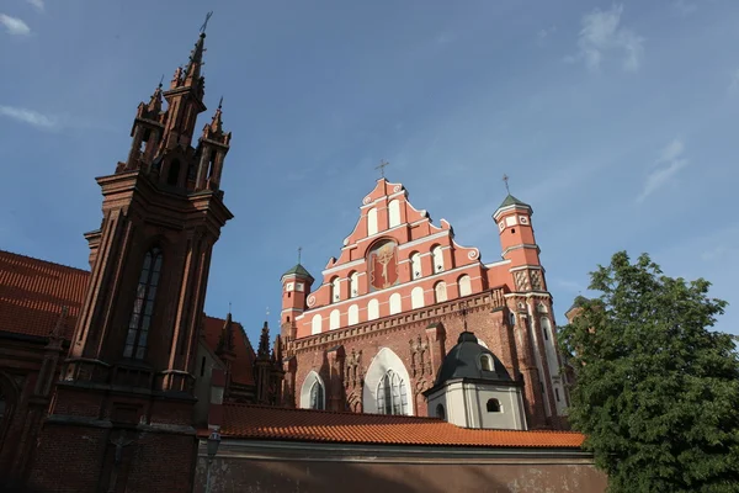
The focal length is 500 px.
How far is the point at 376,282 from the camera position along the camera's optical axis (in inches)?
1281

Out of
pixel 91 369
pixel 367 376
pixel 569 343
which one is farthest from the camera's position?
pixel 367 376

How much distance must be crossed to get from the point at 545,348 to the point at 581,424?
23.8ft

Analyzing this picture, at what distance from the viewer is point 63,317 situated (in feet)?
50.0

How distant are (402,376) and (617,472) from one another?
1305cm

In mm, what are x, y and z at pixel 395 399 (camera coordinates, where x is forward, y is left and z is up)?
(28000, -1483, -8587)

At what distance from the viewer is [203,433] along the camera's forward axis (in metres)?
13.9

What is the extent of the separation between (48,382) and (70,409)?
3.02m

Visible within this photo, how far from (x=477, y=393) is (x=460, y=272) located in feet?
28.0

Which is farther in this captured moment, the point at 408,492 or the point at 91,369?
the point at 408,492

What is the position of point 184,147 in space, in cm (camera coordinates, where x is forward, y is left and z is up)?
(1867, 692, 370)

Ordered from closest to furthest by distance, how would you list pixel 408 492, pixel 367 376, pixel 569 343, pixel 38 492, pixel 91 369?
pixel 38 492, pixel 91 369, pixel 408 492, pixel 569 343, pixel 367 376

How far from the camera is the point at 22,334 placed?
15.1m

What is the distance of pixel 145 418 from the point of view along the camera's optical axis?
13.3 metres

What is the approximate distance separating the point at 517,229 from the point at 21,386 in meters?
23.9

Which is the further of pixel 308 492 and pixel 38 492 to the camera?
pixel 308 492

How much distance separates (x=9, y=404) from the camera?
14.5 m

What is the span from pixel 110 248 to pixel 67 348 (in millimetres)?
3803

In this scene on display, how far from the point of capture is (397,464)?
15.8 meters

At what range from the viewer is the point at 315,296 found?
34.8 meters

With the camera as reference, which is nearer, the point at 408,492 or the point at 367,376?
the point at 408,492

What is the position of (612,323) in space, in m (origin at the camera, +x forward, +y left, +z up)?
(17.98, -8.75, -2.77)

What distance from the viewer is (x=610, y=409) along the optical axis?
55.8ft
